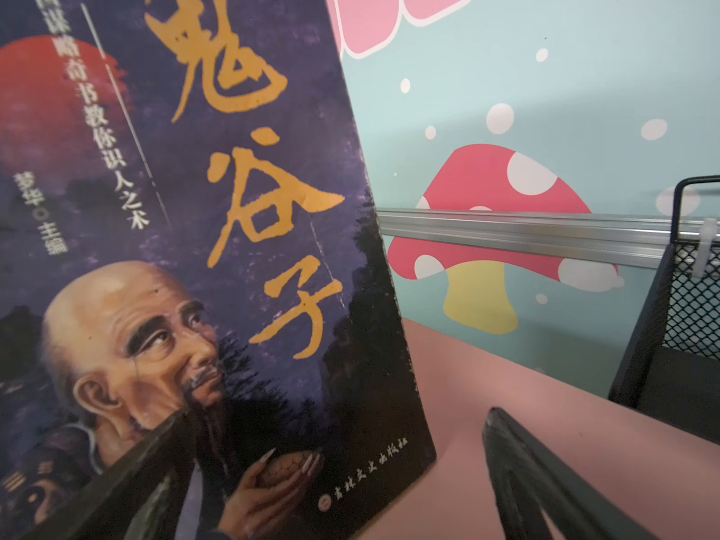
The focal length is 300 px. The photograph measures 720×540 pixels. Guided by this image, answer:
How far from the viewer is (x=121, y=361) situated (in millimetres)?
81

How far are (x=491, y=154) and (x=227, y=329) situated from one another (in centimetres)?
34.1

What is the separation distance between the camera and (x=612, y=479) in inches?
4.81

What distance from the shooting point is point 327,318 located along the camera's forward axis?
0.108m

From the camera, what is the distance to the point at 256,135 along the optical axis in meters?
0.092

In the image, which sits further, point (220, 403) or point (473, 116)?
point (473, 116)

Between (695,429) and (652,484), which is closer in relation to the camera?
(652,484)

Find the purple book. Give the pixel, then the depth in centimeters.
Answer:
(54,187), 7.2 centimeters

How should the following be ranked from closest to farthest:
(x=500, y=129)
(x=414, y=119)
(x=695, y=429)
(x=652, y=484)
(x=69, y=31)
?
(x=69, y=31), (x=652, y=484), (x=695, y=429), (x=500, y=129), (x=414, y=119)

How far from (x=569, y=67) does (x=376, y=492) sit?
33.5cm

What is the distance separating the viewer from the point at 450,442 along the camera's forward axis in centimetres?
14.5

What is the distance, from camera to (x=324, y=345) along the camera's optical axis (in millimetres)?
108

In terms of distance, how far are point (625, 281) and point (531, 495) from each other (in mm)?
308

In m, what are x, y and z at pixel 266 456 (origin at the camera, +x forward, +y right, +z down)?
(0.102, -0.032, 0.059)

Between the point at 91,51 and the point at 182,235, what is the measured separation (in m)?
0.049

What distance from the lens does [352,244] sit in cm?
10.9

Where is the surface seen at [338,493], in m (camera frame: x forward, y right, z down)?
(0.115, -0.009, 0.078)

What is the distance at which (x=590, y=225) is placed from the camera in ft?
0.902
